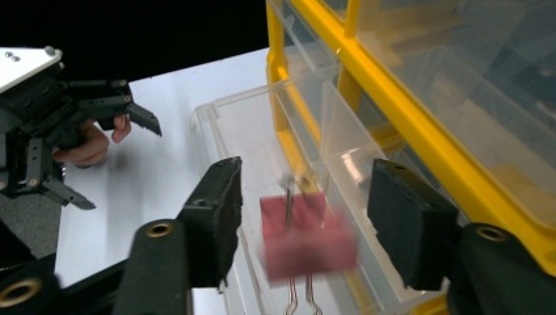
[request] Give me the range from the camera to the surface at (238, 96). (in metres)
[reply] 0.154 metres
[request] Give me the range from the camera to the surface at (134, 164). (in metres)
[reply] 0.385 metres
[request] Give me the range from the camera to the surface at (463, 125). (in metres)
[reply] 0.098 metres
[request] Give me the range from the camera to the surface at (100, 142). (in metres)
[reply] 0.331 metres
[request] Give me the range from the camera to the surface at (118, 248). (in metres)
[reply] 0.315 metres
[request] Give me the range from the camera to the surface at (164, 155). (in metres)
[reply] 0.391 metres
